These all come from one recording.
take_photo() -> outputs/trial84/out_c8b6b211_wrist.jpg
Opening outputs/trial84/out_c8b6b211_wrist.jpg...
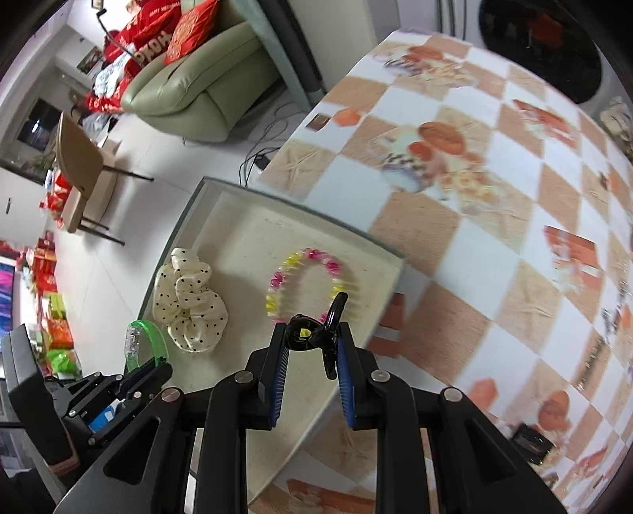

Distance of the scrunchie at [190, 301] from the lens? 19.5 centimetres
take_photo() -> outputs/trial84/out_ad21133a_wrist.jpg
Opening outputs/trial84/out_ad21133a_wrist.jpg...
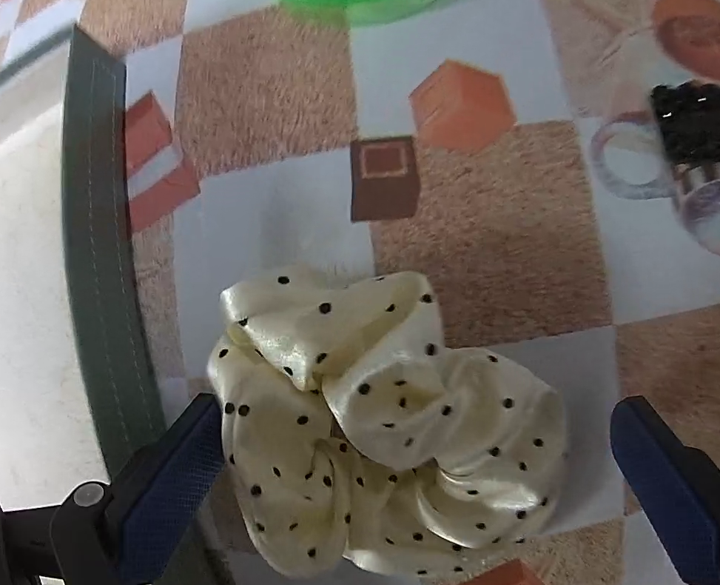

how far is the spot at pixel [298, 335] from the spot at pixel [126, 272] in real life 8.3 centimetres
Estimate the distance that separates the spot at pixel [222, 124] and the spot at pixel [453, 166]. 7.9 centimetres
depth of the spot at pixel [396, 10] 12.8 centimetres
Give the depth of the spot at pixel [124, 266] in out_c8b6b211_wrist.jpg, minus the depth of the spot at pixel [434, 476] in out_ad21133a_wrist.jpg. 106.8 centimetres
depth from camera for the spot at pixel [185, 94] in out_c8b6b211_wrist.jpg 54.5 centimetres
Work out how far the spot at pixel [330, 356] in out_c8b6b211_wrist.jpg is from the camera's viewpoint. 11.9 centimetres
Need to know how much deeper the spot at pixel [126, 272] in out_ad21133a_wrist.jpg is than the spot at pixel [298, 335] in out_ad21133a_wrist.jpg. 4.7 centimetres
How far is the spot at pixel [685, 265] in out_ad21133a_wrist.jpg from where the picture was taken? 11.3 centimetres
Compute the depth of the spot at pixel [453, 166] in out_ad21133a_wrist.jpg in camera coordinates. 12.7 centimetres
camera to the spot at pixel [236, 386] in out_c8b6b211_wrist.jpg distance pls 6.9 centimetres
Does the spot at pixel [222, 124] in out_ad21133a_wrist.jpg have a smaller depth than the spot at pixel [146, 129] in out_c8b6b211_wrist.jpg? yep
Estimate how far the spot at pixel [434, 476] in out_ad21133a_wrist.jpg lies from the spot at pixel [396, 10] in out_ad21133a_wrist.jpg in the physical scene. 13.8 centimetres
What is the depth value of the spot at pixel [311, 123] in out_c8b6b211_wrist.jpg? 23.9 centimetres
